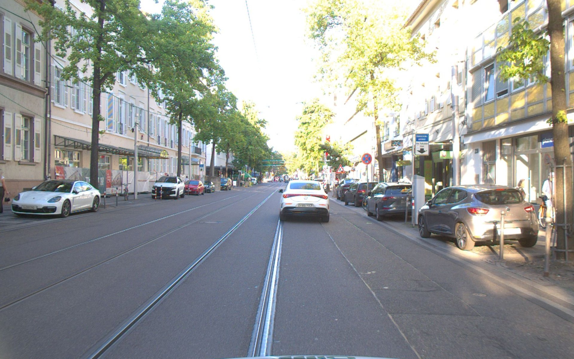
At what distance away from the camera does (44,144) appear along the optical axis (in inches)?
1107

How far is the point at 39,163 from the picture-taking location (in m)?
27.5

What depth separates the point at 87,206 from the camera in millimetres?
21418

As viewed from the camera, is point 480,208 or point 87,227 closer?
point 480,208

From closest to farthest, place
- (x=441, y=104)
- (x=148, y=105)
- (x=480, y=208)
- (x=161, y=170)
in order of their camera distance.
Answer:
(x=480, y=208), (x=441, y=104), (x=148, y=105), (x=161, y=170)

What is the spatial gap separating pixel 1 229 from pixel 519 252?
14983 mm

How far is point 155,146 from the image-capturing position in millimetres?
51760

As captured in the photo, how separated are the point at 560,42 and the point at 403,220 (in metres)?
10.5

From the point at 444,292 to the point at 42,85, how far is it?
27.6 metres

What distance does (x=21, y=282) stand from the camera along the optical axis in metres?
7.33

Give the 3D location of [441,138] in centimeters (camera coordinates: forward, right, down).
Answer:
(2743, 851, -208)

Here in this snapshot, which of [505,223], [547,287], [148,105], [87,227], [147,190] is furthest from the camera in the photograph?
[148,105]

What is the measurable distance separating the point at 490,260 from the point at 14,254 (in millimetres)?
9654

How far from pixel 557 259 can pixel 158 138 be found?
49.0 m

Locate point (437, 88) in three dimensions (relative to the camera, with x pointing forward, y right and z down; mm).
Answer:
(29072, 8770, -5069)

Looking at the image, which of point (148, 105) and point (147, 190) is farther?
point (148, 105)

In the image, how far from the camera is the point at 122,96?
41.3 meters

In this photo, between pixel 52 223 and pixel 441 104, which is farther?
pixel 441 104

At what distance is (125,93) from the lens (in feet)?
138

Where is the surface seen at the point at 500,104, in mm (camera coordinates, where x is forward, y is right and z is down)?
(20009, 8674, -2837)

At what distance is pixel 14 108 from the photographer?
25.1m

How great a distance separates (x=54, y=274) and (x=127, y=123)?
36894 millimetres

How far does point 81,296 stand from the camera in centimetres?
639
